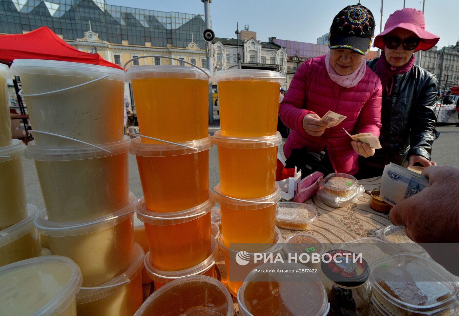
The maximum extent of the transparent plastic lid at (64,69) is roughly 6 inches.
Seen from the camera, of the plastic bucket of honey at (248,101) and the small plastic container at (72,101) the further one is the plastic bucket of honey.
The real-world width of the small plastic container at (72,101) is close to 4 inches.
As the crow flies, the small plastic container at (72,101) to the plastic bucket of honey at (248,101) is 9 inches.
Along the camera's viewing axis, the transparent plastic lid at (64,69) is 13 inches out.
